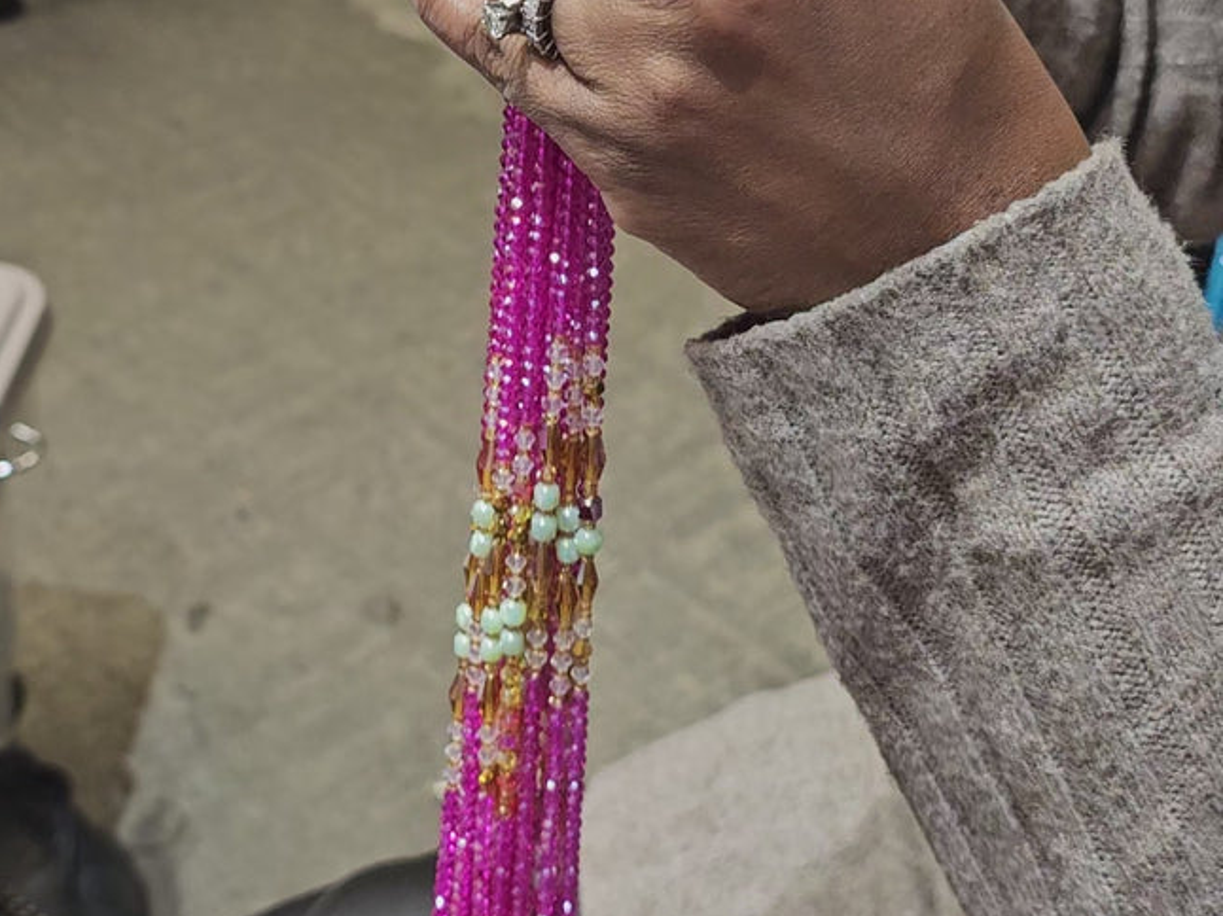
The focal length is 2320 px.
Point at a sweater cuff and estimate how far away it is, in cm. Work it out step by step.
Location: (962, 381)
Edges: (758, 498), (1180, 256)
Size in pixels = √((1180 - 758)² + (498 - 256)²) = 486 px
Physical size ≈ 9.6 cm
Distance from the camera = focal length × physical size / size in pixels = 2320 × 9.6 / 486 = 45.8 cm
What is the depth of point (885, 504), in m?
0.469
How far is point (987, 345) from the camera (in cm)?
45.3
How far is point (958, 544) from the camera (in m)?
0.468
